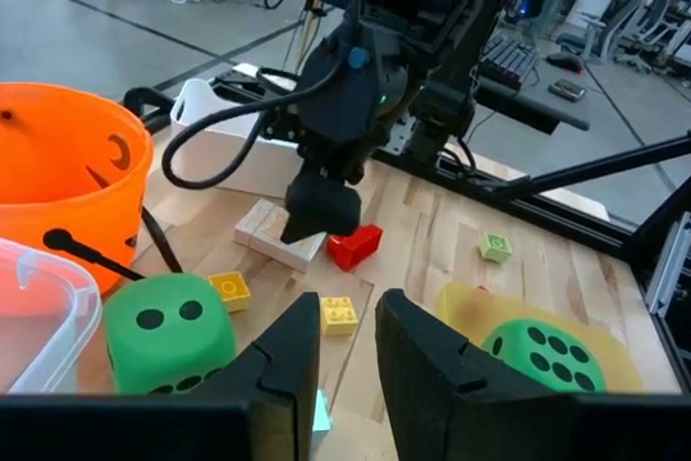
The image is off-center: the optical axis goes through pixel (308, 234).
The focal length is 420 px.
Operator: Where does the green die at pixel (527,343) lie, in centimetres, relative to the point between the gripper's closed fingertips? Use camera axes x forward, y left, z up.
Robot: (23.4, -17.3, -7.2)
